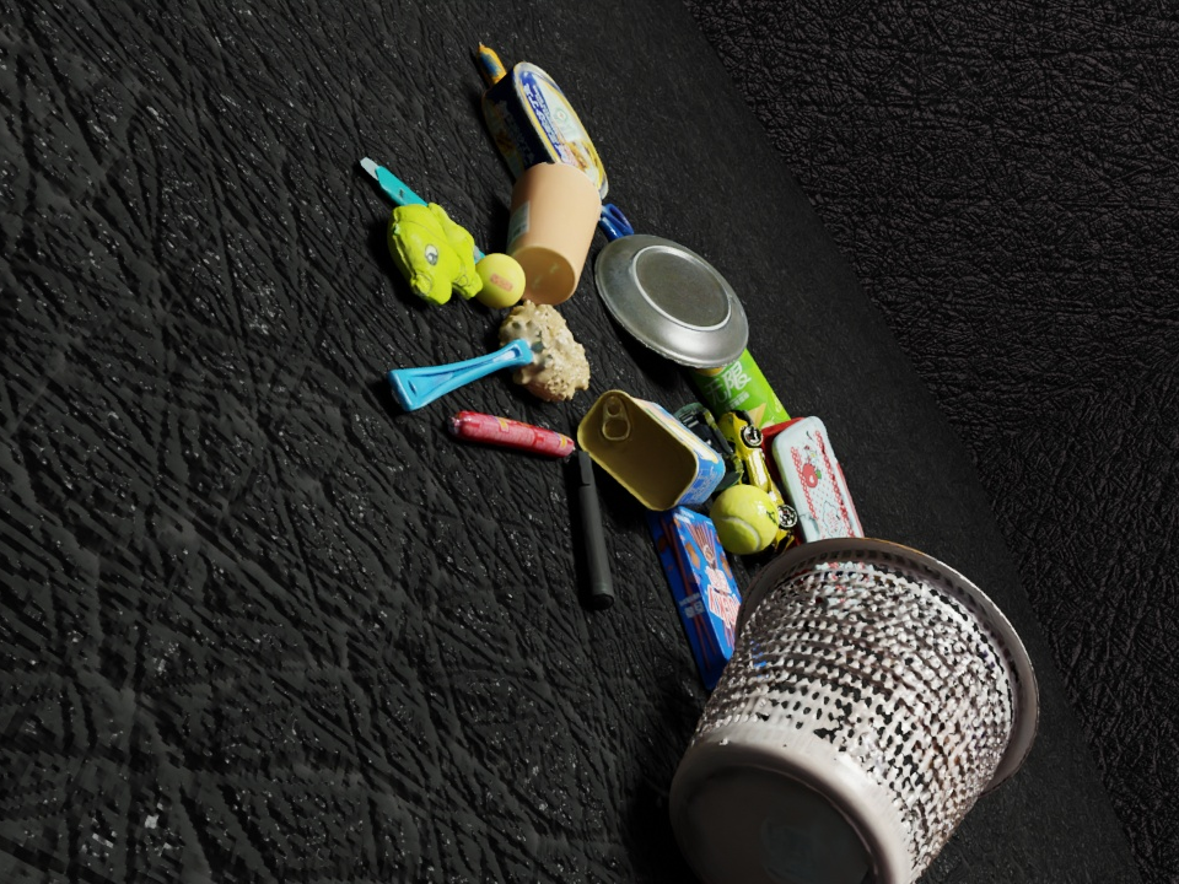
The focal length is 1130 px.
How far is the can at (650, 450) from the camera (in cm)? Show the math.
Edge pixels: (591, 406), (705, 501)
Physical size: about 11.8 cm
Size in the image = sqrt((705 - 591)^2 + (501 - 406)^2) = 148 px
Distance = focal length * physical size / size in the image = 1130 * 11.8 / 148 = 90.1 cm
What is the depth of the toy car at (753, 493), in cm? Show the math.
Edge pixels: (727, 413), (778, 547)
Physical size: about 14.2 cm
Size in the image = sqrt((778 - 727)^2 + (547 - 413)^2) = 143 px
Distance = focal length * physical size / size in the image = 1130 * 14.2 / 143 = 112.2 cm
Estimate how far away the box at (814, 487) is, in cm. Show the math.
Edge pixels: (789, 421), (834, 538)
Physical size: about 12.8 cm
Size in the image = sqrt((834 - 789)^2 + (538 - 421)^2) = 125 px
Distance = focal length * physical size / size in the image = 1130 * 12.8 / 125 = 115.7 cm
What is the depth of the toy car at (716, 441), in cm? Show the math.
Edge pixels: (690, 403), (732, 485)
Physical size: about 8.9 cm
Size in the image = sqrt((732 - 690)^2 + (485 - 403)^2) = 92 px
Distance = focal length * physical size / size in the image = 1130 * 8.9 / 92 = 109.3 cm
